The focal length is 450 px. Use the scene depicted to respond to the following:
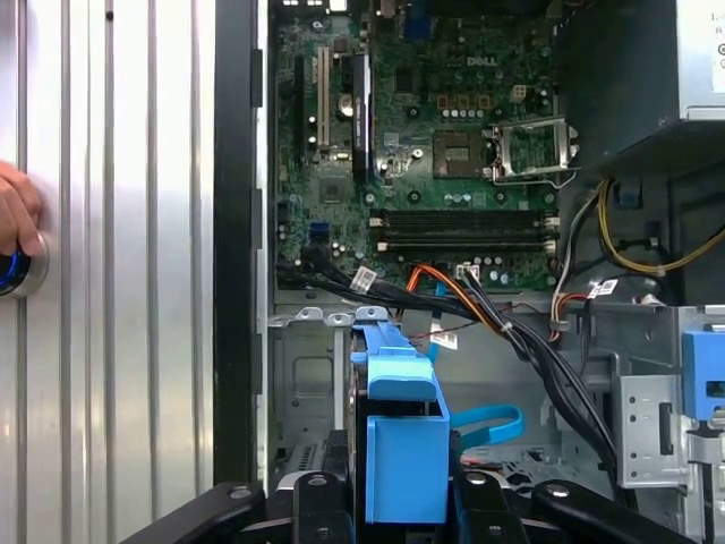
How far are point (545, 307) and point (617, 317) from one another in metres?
0.091

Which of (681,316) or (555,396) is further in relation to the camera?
(555,396)

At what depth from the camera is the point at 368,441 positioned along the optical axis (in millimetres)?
109

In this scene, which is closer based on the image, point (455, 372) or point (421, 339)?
point (421, 339)

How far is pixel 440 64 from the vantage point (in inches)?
15.54

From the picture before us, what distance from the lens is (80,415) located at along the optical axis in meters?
0.399

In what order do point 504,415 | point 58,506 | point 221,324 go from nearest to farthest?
point 221,324, point 504,415, point 58,506

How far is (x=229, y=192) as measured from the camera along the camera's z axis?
0.759 ft

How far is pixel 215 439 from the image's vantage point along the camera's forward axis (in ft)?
0.745

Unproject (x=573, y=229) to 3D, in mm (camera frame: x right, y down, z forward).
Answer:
(184, -41, 386)

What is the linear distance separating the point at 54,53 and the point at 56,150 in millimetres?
91

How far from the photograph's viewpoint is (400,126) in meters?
0.393

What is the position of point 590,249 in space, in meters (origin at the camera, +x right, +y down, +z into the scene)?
(0.206, -0.024, 0.400)

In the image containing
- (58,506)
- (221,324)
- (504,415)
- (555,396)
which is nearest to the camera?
(221,324)

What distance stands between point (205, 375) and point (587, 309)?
1.049 ft

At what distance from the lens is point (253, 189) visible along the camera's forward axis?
23.6cm

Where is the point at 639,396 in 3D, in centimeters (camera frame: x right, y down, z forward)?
(15.2, 6.5, 24.1)

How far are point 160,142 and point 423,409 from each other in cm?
39.1

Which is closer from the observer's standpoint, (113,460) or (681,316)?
(681,316)

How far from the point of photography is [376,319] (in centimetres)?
21.8

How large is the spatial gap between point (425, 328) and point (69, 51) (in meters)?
0.412

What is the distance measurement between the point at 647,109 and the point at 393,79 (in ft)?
0.661

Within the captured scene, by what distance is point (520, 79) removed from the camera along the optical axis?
0.394 meters
